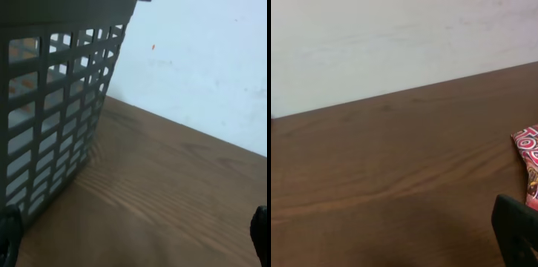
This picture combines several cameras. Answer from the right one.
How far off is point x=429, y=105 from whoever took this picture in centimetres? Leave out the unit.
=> 53.9
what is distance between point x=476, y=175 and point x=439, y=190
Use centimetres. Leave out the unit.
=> 5.6
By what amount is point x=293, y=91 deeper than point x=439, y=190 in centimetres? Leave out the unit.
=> 22.3
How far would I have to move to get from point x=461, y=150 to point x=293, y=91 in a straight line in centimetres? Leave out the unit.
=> 41.0
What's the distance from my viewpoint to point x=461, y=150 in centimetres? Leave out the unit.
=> 39.4
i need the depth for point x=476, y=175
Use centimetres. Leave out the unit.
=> 34.5
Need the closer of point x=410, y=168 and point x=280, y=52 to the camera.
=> point x=410, y=168
